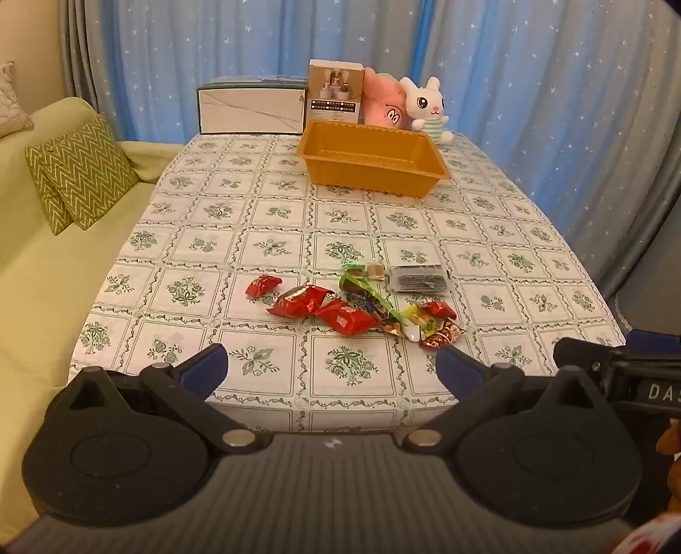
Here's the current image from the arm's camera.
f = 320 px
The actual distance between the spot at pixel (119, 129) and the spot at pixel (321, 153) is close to 1185 millimeters.
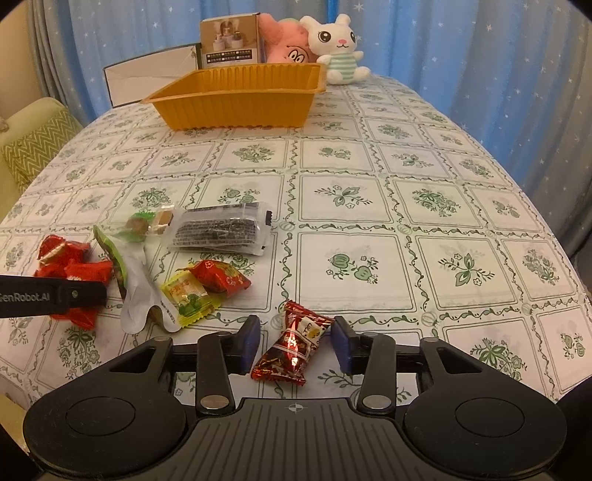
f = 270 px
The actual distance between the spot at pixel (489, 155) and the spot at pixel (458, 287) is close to 313 millimeters.
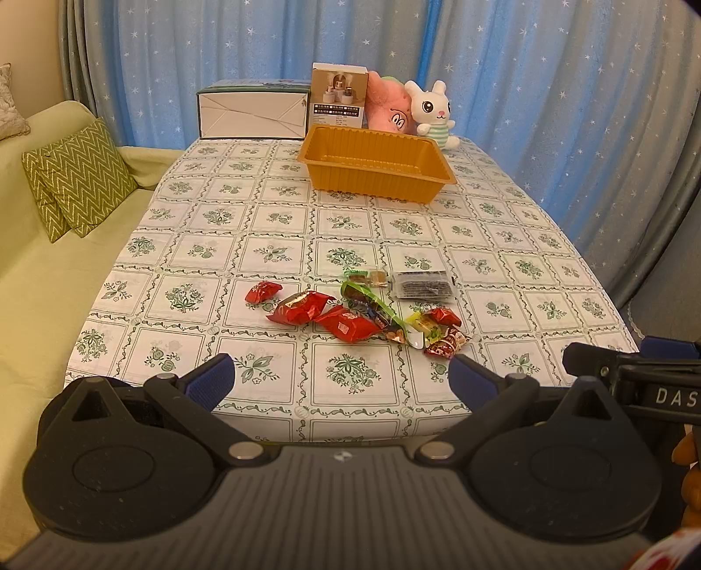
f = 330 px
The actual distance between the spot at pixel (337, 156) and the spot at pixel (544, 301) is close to 512 millimeters.
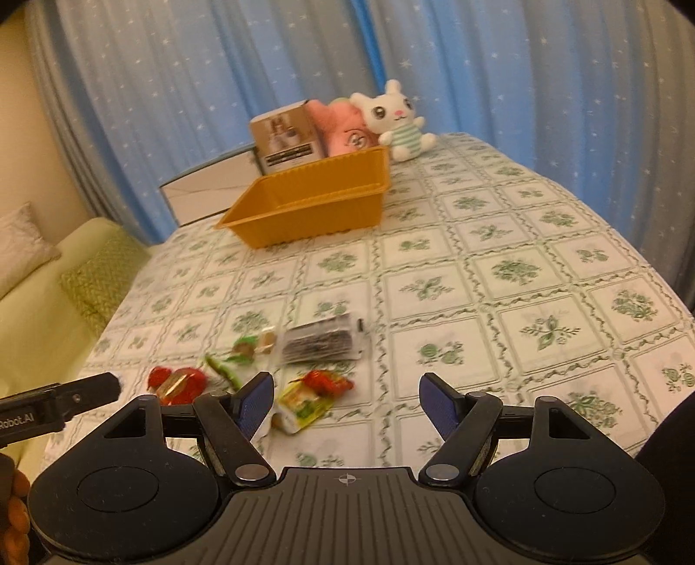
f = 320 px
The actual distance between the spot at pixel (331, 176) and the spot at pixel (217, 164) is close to 300 millimeters.
